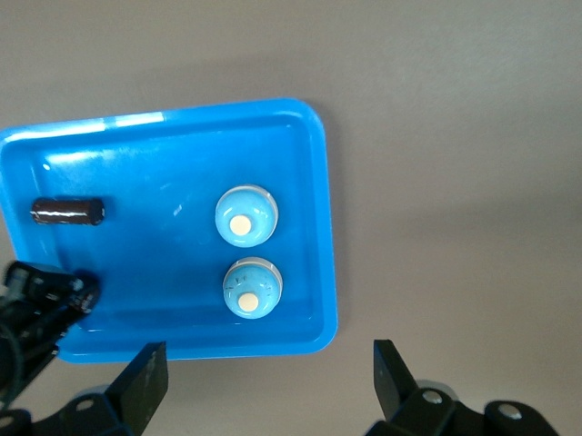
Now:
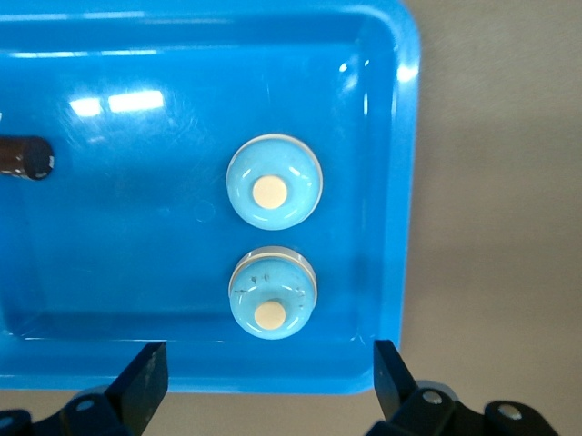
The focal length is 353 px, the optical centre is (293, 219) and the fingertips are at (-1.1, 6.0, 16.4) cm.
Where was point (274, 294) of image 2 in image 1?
[250, 288]
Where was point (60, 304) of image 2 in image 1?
[112, 306]
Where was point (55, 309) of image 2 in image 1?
[109, 309]
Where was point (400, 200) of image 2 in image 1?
[324, 222]
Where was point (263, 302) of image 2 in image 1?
[243, 294]
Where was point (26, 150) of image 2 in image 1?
[89, 208]
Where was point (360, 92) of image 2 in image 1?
[295, 154]
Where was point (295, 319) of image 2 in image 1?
[266, 303]
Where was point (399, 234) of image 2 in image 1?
[326, 243]
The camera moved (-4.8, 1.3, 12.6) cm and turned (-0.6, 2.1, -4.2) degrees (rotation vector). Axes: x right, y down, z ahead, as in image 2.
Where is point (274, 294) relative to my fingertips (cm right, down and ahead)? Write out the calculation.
In image 1: (250, 288)
Lens distortion: small
Without the rotation = (250, 288) rotated by (0.6, -2.1, 4.2) degrees = (232, 281)
Disparity in x = 232 - 274 = -42 px
Pixels from centre = 232 - 293 = -61 px
Depth = (focal length * move right - pixels from centre * move ahead) / disparity = (353 * (-4.8) - (-61) * 12.6) / (-42) = (-1694.4 - (-768.6)) / (-42) = -925.8 / (-42) = 22.0 cm
Right of the camera = (x - centre x) * depth / focal length = (274 - 293) * 22.0 / 353 = -1.2 cm
Down from the camera = (y - centre y) * depth / focal length = (294 - 219) * 22.0 / 353 = 4.7 cm
Offset = (right, down, depth) - fingertips = (-1.2, 4.7, 22.0) - (-1.1, 6.0, 16.4) = (-0.1, -1.3, 5.6) cm
Between the fingers? no
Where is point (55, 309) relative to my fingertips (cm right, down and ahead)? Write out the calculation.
In image 1: (109, 309)
Lens distortion: small
Without the rotation = (109, 309) rotated by (0.6, -2.1, 4.2) degrees = (87, 292)
Disparity in x = 87 - 55 = 32 px
Pixels from centre = 87 - 293 = -206 px
Depth = (focal length * move right - pixels from centre * move ahead) / disparity = (353 * (-4.8) - (-206) * 12.6) / 32 = (-1694.4 - (-2595.6)) / 32 = 901.2 / 32 = 28.2 cm
Right of the camera: about -19.3 cm
Down from the camera: about 7.2 cm
Offset = (right, down, depth) - fingertips = (-19.3, 7.2, 28.2) - (-1.1, 6.0, 16.4) = (-18.2, 1.2, 11.8) cm
Between the fingers? no
